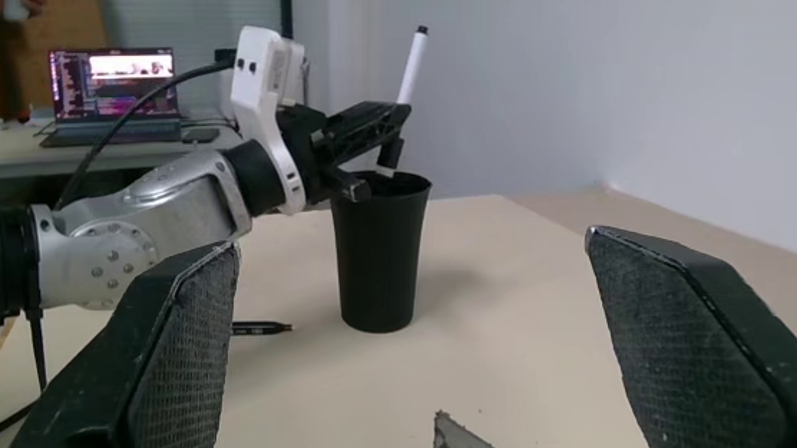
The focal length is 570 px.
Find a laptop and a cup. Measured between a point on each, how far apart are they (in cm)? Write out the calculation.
Laptop: pixel (82, 103), depth ≈ 151.0 cm
Cup: pixel (387, 242), depth ≈ 40.7 cm
Offset in the image plane ≈ 83.3 cm
Depth offset = 151.0 − 40.7 = 110.3 cm
Distance = √(offset in the image plane² + depth offset²) = √(83.3² + 110.3²) = 138.2 cm
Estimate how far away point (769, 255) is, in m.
0.587
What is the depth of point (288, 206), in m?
0.364
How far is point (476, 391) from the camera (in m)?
0.366
